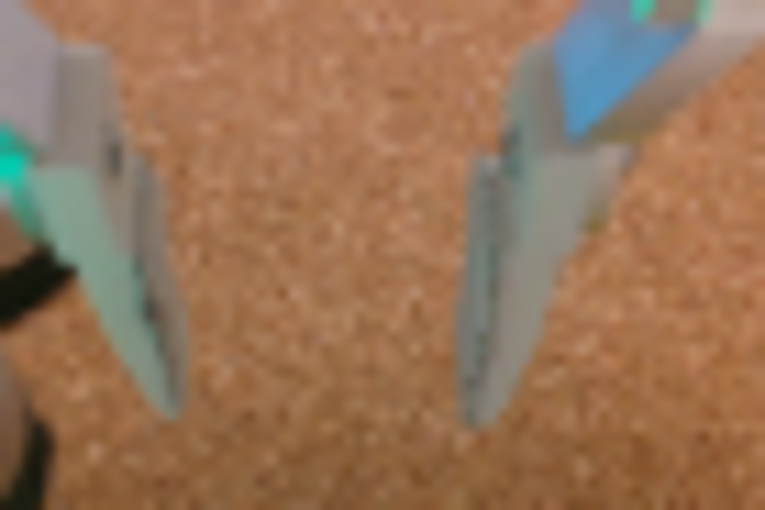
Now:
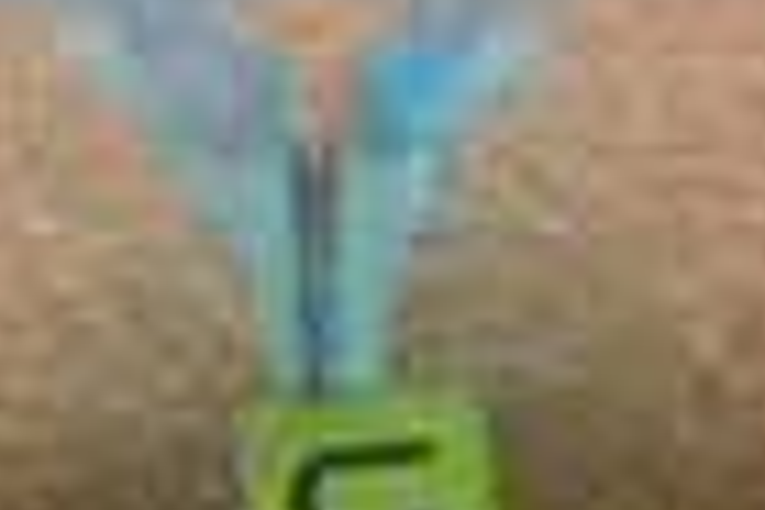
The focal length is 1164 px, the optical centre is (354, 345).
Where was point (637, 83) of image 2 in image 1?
out of view
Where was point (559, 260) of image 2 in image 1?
out of view
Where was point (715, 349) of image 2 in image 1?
out of view
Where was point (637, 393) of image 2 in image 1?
out of view
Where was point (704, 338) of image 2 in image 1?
out of view
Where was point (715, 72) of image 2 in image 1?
out of view
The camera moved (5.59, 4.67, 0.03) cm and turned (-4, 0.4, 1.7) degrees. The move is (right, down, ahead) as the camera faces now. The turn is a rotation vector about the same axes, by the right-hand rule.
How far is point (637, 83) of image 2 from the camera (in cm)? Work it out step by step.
In image 1: out of view, so can't triangulate
Depth ≈ 24.9 cm
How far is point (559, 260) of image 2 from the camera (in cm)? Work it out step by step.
In image 1: out of view, so can't triangulate
Depth ≈ 22.5 cm
